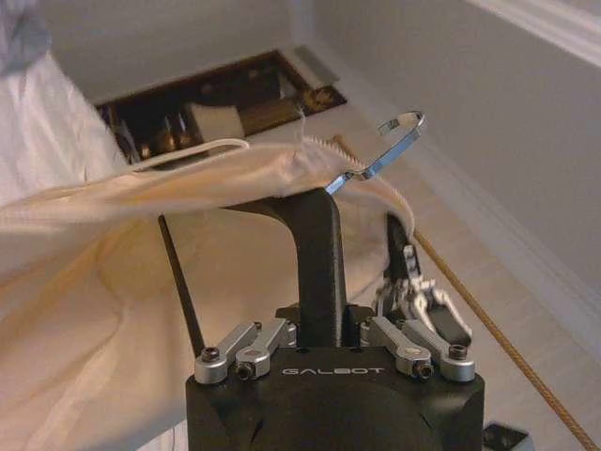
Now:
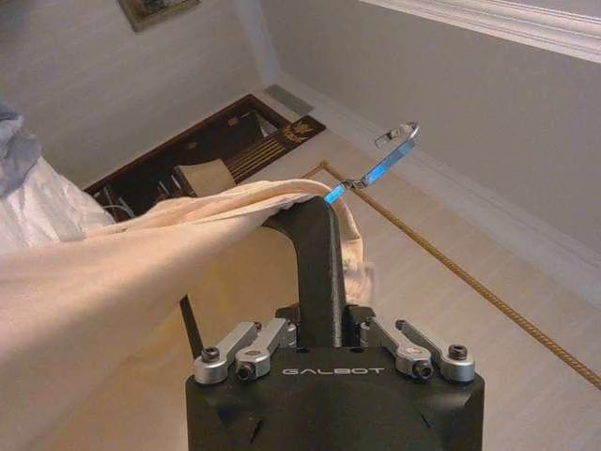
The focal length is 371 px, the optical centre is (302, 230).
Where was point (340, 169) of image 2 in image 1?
[353, 147]
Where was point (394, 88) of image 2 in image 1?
[428, 76]
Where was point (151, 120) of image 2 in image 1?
[170, 52]
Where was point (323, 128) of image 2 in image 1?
[344, 101]
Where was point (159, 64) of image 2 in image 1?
out of view
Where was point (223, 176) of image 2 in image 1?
[234, 125]
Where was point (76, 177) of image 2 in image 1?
[79, 92]
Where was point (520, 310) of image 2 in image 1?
[499, 323]
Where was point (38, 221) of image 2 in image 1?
[37, 114]
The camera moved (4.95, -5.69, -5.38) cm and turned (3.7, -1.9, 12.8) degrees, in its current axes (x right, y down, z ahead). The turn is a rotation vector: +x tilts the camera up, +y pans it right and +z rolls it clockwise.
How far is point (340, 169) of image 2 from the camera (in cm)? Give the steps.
Match in image 1: (353, 147)
Lens distortion: small
With the camera's turn undone = (353, 147) rotated by (-3.7, 1.9, -12.8) degrees = (348, 161)
Shift in x = 348 − 340 = 8 px, too small to triangulate
Estimated depth ≈ 285.6 cm
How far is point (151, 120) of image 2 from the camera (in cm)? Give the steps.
Match in image 1: (170, 52)
Lens distortion: small
With the camera's turn undone = (170, 52) rotated by (-3.7, 1.9, -12.8) degrees = (155, 113)
Shift in y = 113 − 120 = -7 px, too small to triangulate
Estimated depth ≈ 354.3 cm
